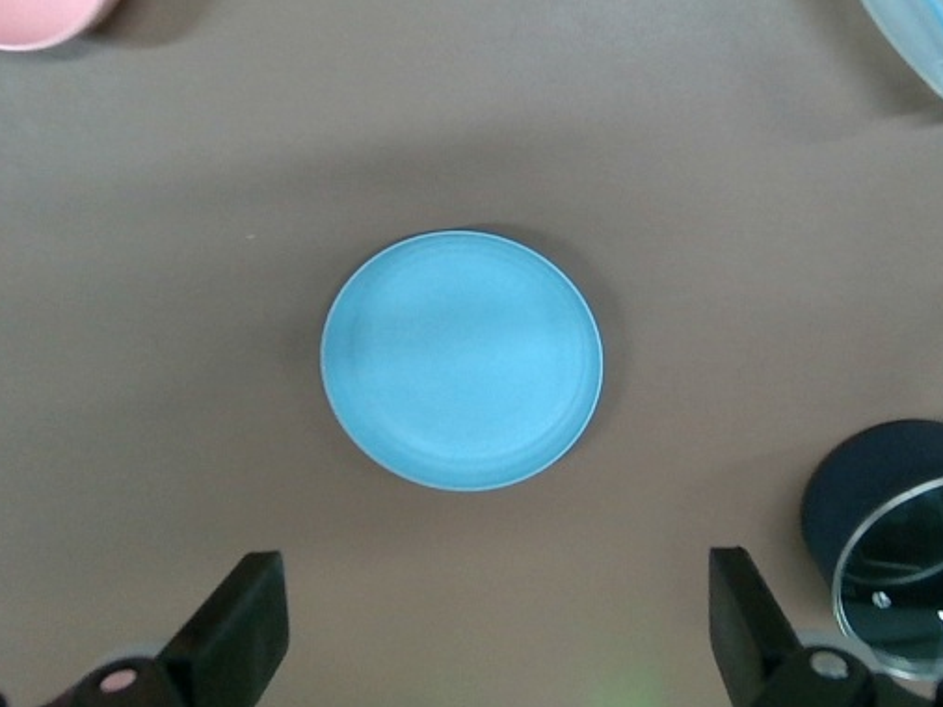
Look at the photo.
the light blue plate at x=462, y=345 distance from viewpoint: 0.532 meters
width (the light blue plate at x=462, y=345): 0.205 meters
